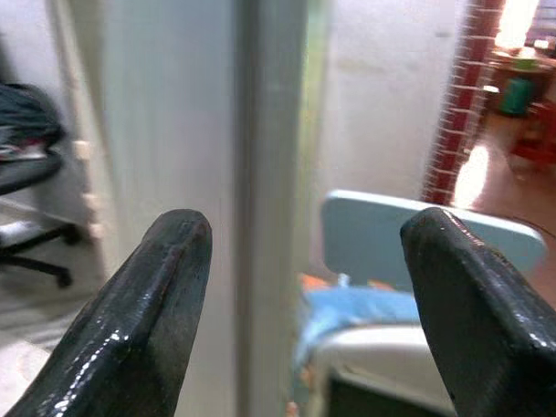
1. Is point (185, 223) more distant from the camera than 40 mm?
Yes.
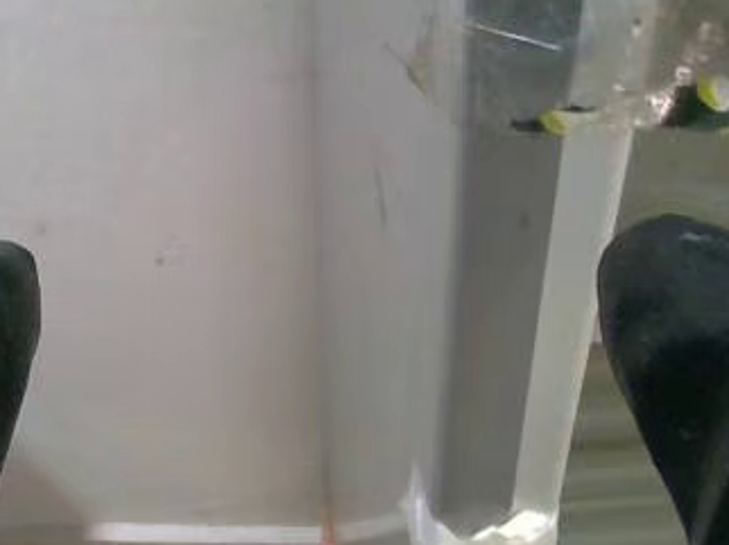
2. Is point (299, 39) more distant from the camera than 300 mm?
Yes.
